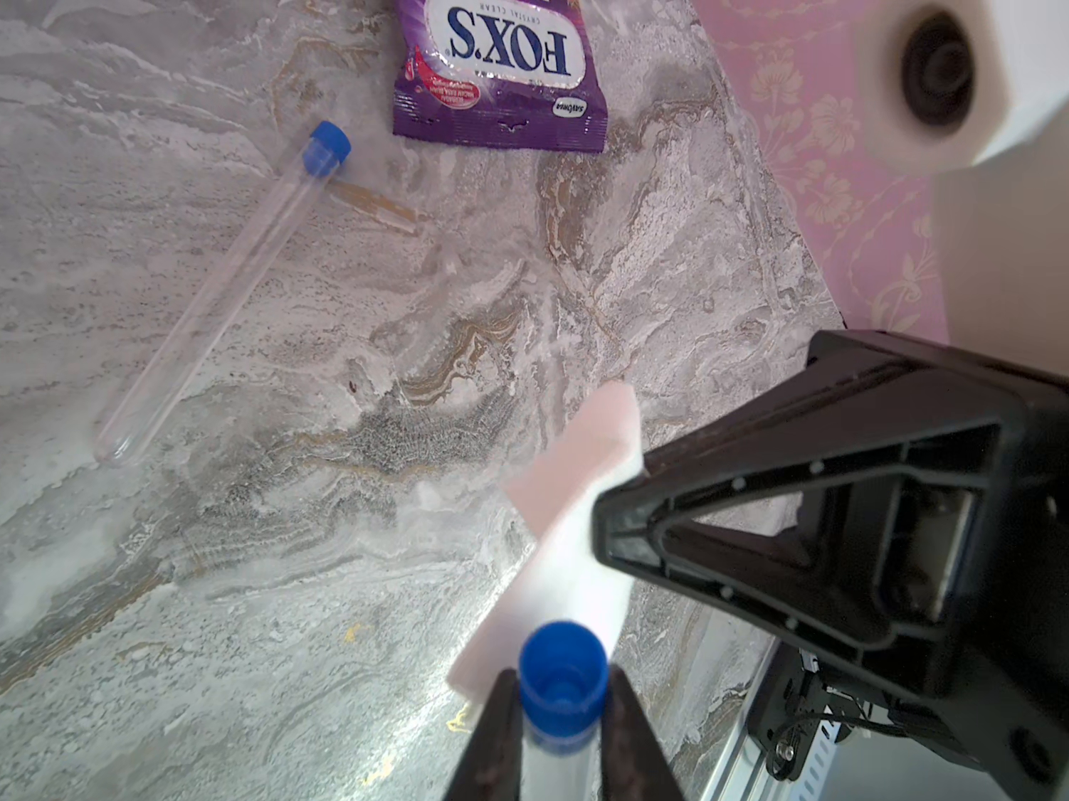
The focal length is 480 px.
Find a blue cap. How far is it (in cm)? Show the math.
Pixel: (561, 654)
Endpoints: (520, 679), (606, 679)
Apparent size = 606 − 520 = 86 px
Real size ≈ 1.5 cm
Distance = focal length × real size ÷ apparent size = 480 × 1.5 ÷ 86 = 8.4 cm
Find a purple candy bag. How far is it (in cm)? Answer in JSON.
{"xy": [499, 74], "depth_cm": 25.2}
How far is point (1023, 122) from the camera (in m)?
0.078
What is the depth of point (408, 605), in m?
0.236
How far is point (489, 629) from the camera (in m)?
0.110
